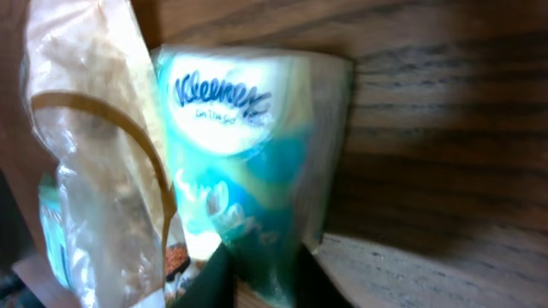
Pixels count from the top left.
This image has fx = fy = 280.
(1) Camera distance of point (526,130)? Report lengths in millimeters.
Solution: Its depth is about 62mm.
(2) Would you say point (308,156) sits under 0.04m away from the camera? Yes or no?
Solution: no
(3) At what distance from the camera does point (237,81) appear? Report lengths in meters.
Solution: About 0.065m.
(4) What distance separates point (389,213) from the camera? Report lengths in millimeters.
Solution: I'd estimate 86mm.
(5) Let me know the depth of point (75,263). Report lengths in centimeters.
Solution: Looks like 11.1cm.
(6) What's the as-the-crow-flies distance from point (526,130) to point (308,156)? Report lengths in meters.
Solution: That's roughly 0.049m.
